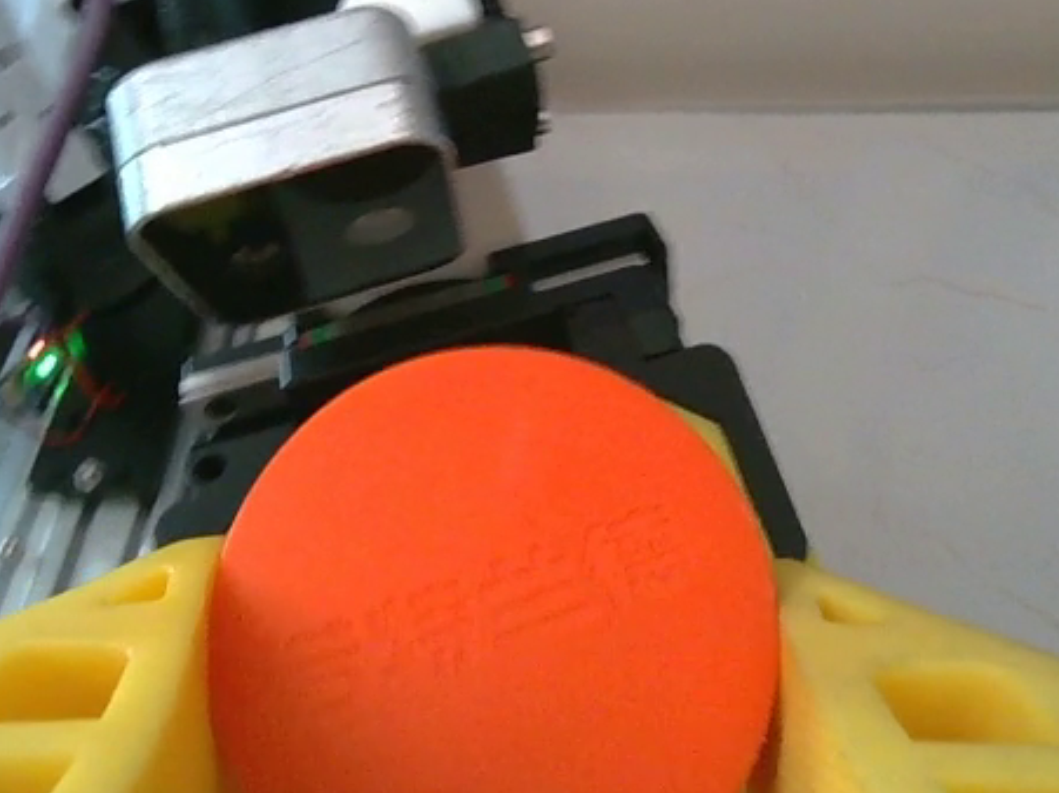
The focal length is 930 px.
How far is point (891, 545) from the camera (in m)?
0.454
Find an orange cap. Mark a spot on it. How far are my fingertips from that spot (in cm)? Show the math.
Where the fingertips would meet: pixel (504, 606), depth ≈ 9.4 cm
Orange cap: pixel (491, 627), depth ≈ 7.3 cm
Ahead = object depth − fingertip depth = 7.3 − 9.4 = -2.1 cm
Right of the fingertips ≈ -0.1 cm
Down from the fingertips ≈ -0.6 cm
Straight-line distance = √(ahead² + right² + down²) = √((-2.1)² + (-0.1)² + (-0.6)²) = 2.2 cm
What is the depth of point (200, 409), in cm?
17.3
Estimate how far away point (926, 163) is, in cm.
66.0
